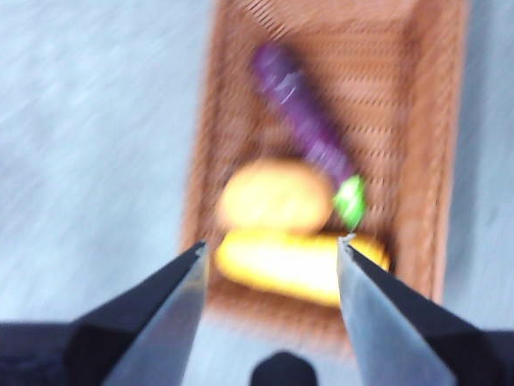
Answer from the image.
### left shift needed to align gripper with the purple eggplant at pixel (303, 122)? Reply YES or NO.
NO

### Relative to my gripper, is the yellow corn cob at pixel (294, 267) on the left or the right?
right

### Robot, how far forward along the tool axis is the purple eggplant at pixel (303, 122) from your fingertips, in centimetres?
about 17.8cm

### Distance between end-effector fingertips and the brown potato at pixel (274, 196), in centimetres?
about 14.9cm

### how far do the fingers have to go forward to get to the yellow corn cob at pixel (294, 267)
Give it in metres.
about 0.130m

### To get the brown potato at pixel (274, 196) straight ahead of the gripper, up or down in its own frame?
down

